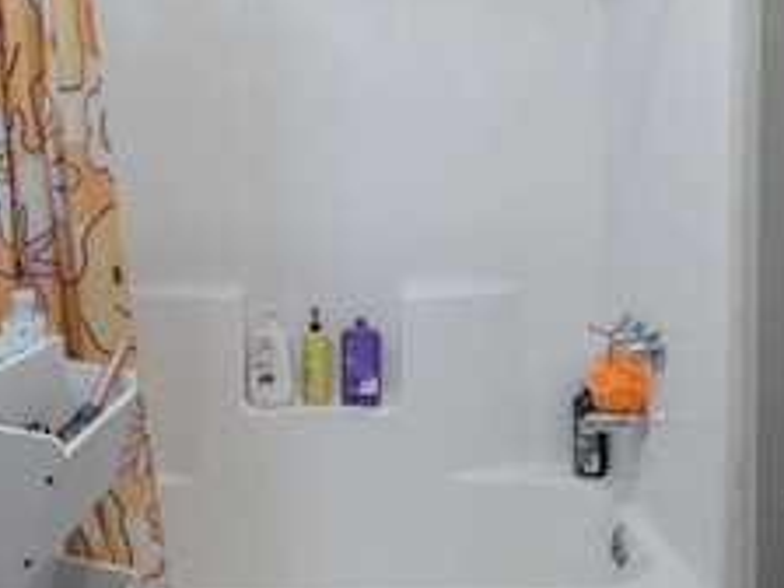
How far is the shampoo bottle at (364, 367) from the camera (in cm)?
229.5
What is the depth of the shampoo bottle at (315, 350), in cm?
228.3
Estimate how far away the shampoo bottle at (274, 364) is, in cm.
227.3
